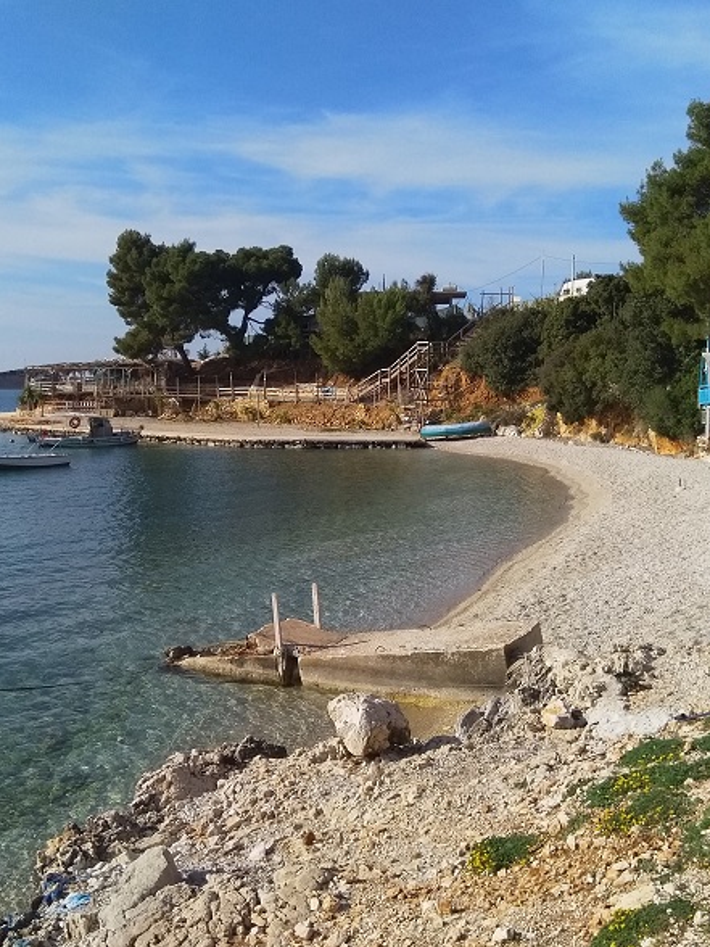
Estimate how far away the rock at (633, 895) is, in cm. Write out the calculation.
Edges: (613, 907), (656, 888)
Real span: about 34.1 cm
Span in pixels = sqrt((656 - 613)^2 + (907 - 888)^2) = 47 px
Focal length: about 960 px
Depth = focal length * real span / span in pixels = 960 * 34.1 / 47 = 696.5 cm
